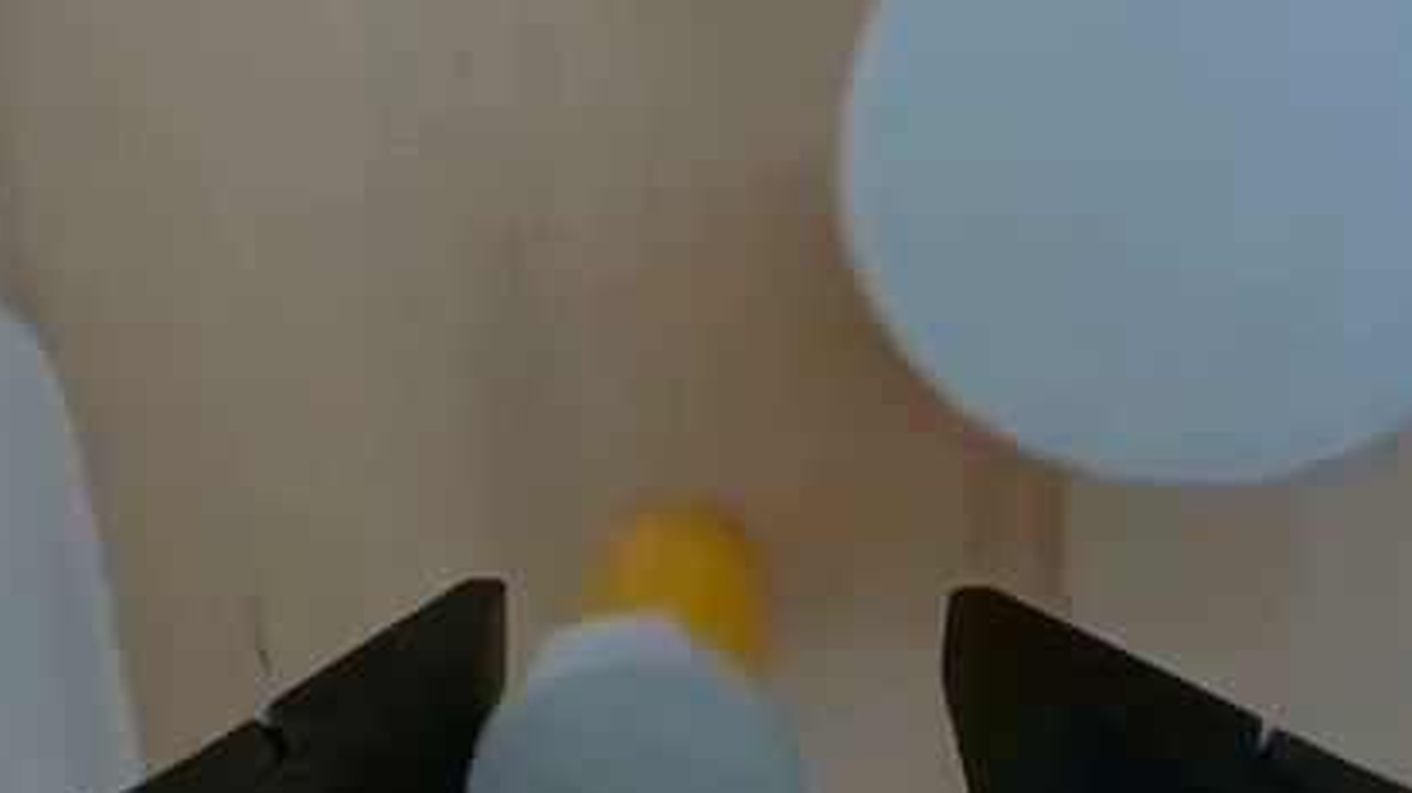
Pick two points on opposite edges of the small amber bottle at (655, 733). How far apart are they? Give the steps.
Physical size ~ 2.4 cm
Edge pixels: (484, 733), (791, 733)
Apparent size = 791 - 484 = 307 px
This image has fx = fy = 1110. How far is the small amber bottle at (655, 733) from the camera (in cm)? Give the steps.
Distance = focal length * physical size / apparent size = 1110 * 2.4 / 307 = 8.7 cm
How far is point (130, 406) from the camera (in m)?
0.151
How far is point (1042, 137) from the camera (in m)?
0.074
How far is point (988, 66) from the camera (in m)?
0.074
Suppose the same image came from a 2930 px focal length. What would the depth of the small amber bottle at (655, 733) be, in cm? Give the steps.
Distance = focal length * physical size / apparent size = 2930 * 2.4 / 307 = 22.9 cm
